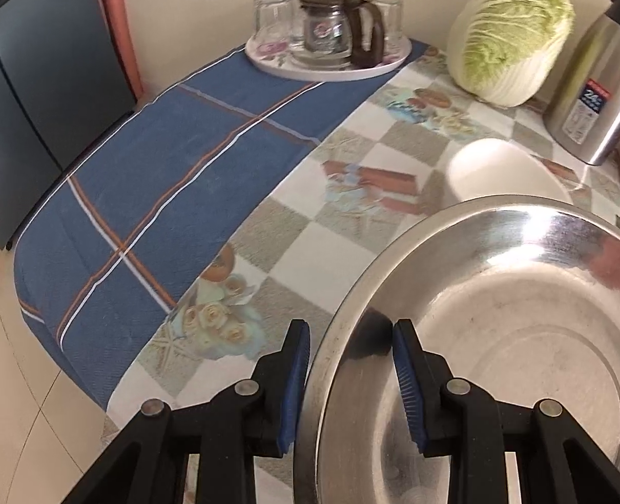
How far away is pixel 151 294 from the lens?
24.2cm

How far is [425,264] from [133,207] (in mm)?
292

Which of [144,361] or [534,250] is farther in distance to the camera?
[144,361]

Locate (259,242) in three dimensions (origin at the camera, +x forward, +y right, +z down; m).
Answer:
(0.260, -0.042, -0.008)

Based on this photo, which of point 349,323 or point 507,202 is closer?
point 349,323

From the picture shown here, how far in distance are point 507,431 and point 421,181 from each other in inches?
10.38

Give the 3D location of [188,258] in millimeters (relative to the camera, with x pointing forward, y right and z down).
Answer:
(257, -105, 5)

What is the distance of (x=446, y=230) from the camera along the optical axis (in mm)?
123

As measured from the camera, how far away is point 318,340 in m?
0.218

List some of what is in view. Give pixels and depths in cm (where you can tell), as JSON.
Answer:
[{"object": "blue cloth", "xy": [155, 183], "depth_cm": 30.5}, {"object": "large round steel plate", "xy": [529, 357], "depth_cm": 11.6}, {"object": "glass pot", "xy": [329, 34]}, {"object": "steel thermos jug", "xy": [611, 80]}, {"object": "cabbage", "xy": [514, 39], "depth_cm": 24.7}]

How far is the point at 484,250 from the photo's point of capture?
0.137 meters

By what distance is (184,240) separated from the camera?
267 millimetres

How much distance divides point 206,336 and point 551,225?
0.237 meters

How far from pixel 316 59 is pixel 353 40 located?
2.34 inches

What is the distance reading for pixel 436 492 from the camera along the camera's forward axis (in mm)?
93

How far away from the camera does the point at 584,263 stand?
12.6cm

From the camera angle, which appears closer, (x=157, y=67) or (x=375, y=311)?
(x=375, y=311)

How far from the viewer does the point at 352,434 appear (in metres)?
0.101
